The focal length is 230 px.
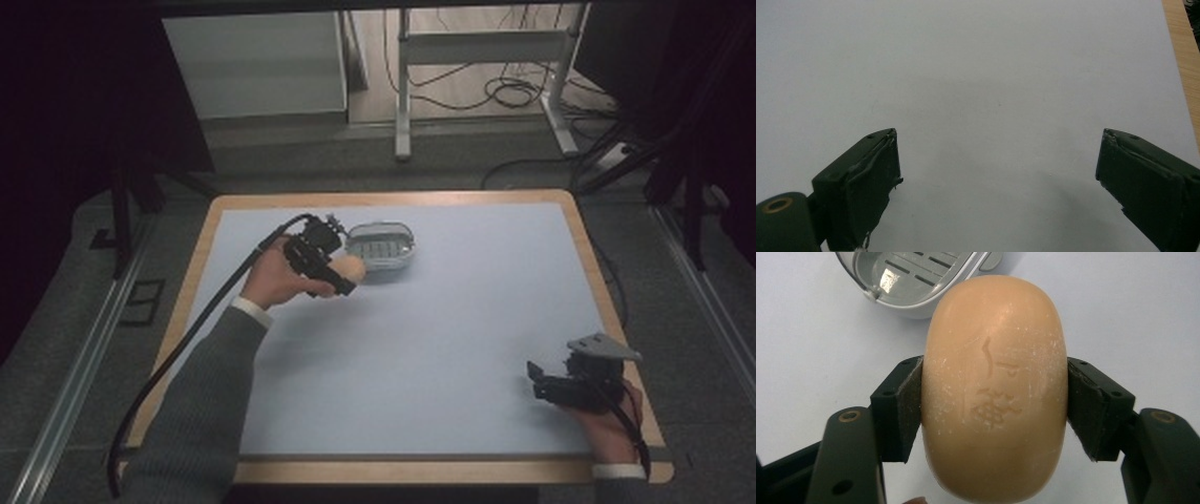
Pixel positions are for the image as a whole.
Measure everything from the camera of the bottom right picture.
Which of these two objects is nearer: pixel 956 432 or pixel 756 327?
pixel 956 432

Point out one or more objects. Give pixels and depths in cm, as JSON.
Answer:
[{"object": "soap bar", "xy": [995, 382], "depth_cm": 7.7}, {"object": "soap dish", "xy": [914, 284], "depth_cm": 15.7}]

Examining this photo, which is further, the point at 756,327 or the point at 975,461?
the point at 756,327

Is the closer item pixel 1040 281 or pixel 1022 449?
pixel 1022 449

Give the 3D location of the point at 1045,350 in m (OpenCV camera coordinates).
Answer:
(0.025, -0.010, 0.083)

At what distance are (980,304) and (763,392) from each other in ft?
0.673

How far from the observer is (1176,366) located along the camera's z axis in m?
0.184

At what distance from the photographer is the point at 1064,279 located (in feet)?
0.629

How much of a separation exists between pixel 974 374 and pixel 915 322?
130 mm

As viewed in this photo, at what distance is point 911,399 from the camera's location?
0.274 feet

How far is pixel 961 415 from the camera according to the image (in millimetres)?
78

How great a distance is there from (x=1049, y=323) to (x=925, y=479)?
0.149 meters

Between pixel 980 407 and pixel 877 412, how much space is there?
0.110 ft

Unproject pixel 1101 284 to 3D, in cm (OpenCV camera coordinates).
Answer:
(10.4, -7.8, 19.0)

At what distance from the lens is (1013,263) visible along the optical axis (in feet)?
0.639

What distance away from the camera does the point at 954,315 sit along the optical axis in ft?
0.285

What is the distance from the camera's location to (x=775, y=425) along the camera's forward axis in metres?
0.180

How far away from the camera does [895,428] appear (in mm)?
74
